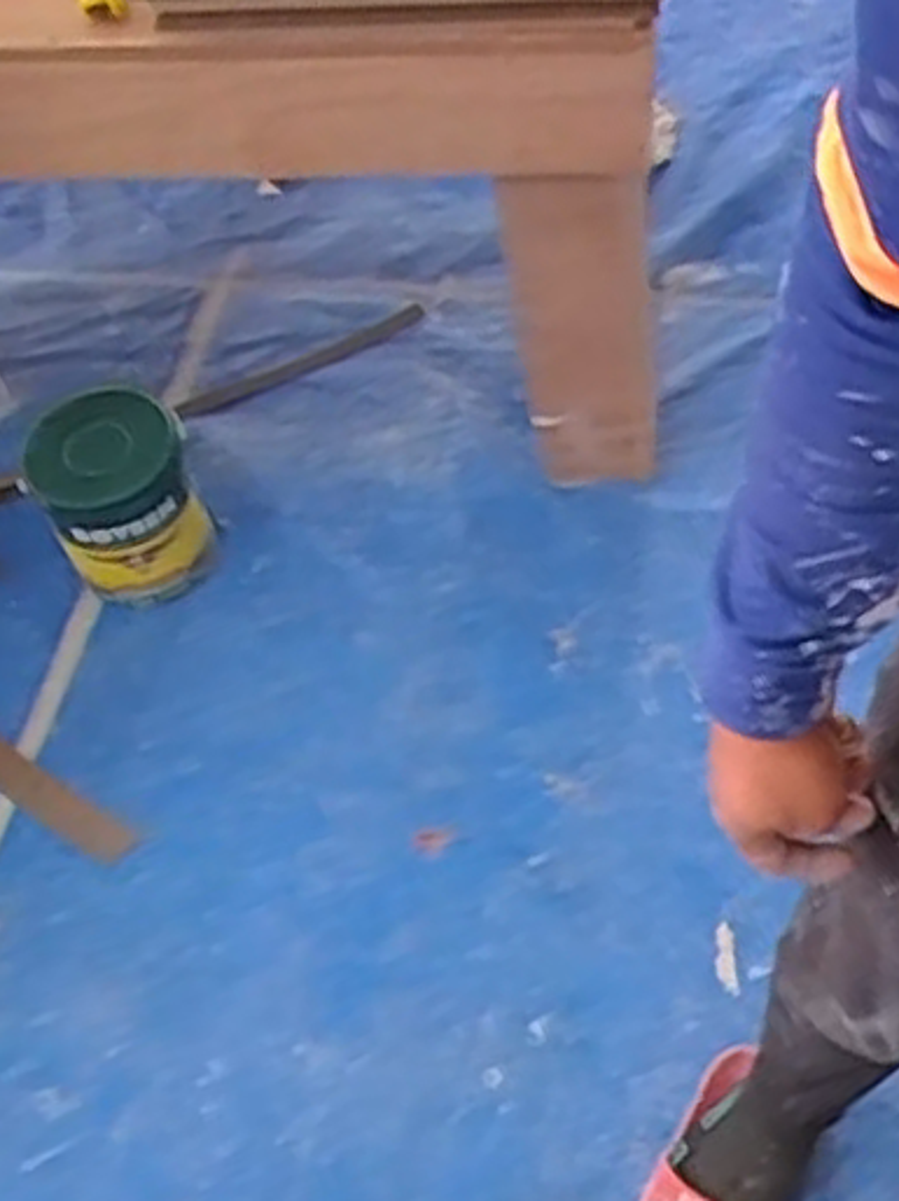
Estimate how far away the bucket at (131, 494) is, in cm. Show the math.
Edge pixels: (82, 392), (153, 601)
Real span: about 25.1 cm
Span in the image = sqrt((153 - 82)^2 + (601 - 392)^2) = 221 px
Focal length: about 1400 px
Depth = focal length * real span / span in the image = 1400 * 25.1 / 221 = 159.0 cm
